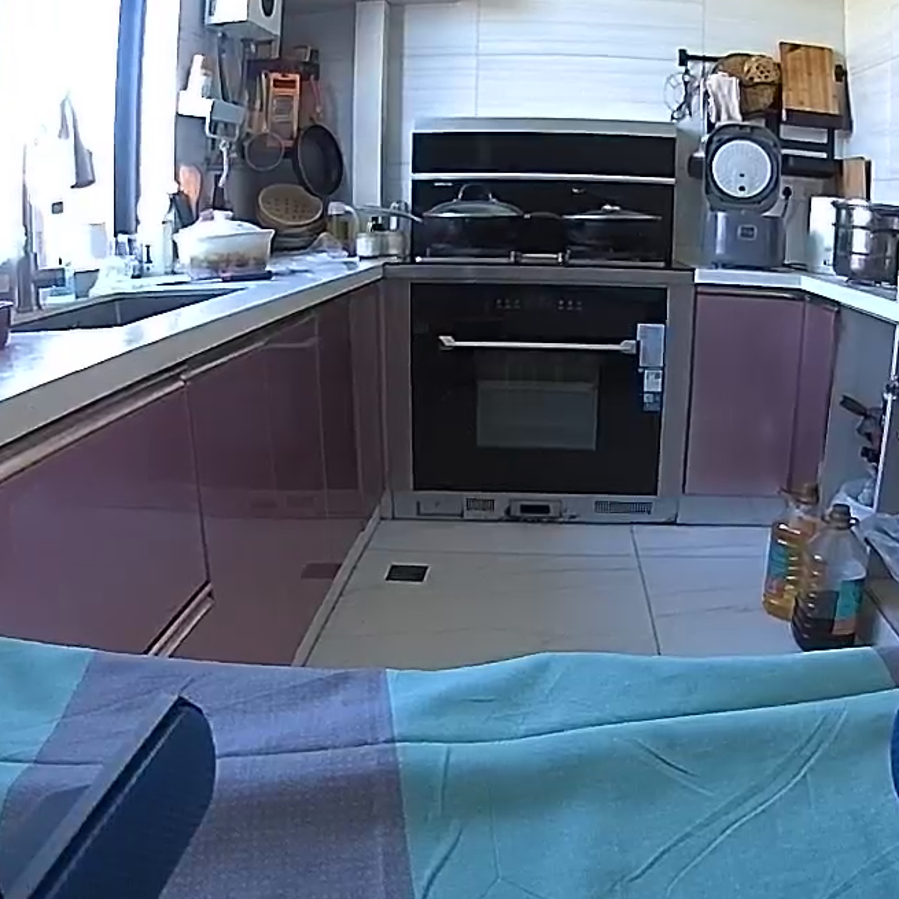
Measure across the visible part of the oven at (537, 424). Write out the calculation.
True size ≈ 74.6 cm
Opposite edges: (536, 519), (541, 267)
Apparent size = √((541 − 536)² + (519 − 267)²) = 252 px
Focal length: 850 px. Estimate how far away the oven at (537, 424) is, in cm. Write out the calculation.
Distance = focal length × true size ÷ apparent size = 850 × 74.6 ÷ 252 = 251.6 cm
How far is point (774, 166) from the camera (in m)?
2.534
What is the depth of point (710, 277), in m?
2.315
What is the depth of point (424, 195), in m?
2.640
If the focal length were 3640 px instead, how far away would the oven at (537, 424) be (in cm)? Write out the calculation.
Distance = focal length × true size ÷ apparent size = 3640 × 74.6 ÷ 252 = 1077.6 cm
